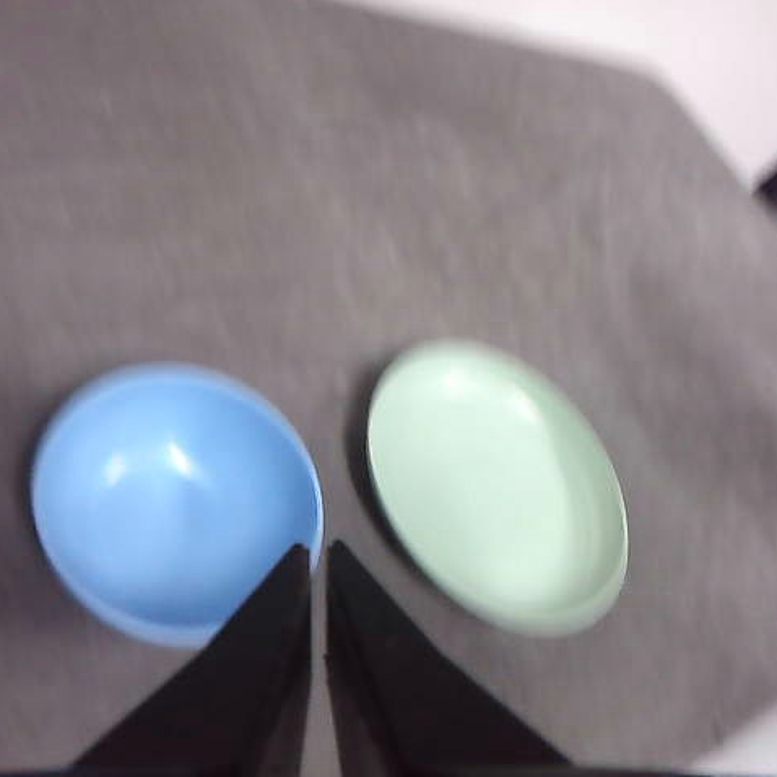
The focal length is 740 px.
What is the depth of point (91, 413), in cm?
35.6
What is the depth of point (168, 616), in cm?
33.3
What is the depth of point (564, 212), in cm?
74.8
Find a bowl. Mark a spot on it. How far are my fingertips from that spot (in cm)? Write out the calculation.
Where the fingertips would meet: pixel (325, 565), depth ~ 12.3 cm
Bowl: pixel (174, 483), depth ~ 39.1 cm
Forward = object depth - fingertip depth = 39.1 - 12.3 = 26.8 cm
Right of the fingertips ~ -7.8 cm
Down from the fingertips ~ 2.1 cm
Total distance = sqrt(forward**2 + right**2 + down**2) = sqrt(26.8**2 + (-7.8)**2 + 2.1**2) = 28.0 cm
